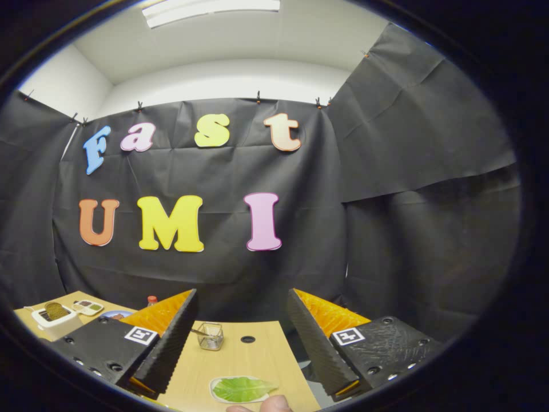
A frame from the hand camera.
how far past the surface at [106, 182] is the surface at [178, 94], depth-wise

178mm behind.

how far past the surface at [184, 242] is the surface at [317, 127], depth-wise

170mm behind.

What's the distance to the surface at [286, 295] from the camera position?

It's roughly 843mm from the lens.

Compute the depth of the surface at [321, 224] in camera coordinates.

It's roughly 891mm from the lens.

